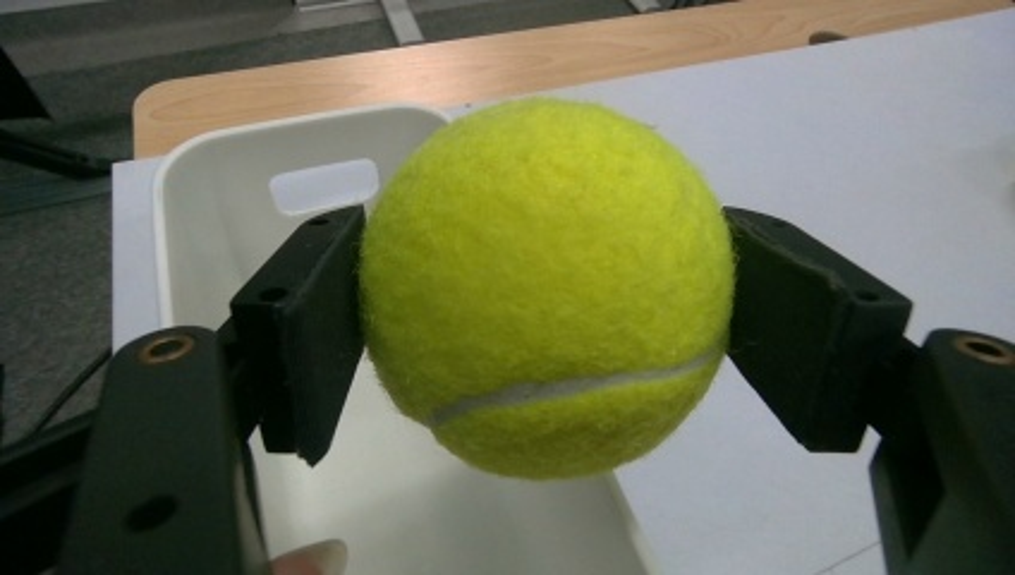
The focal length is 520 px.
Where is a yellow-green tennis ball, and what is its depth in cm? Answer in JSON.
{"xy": [546, 264], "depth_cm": 7.6}
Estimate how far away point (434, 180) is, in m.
0.084
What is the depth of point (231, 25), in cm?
155.3
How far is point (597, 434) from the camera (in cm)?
8.2
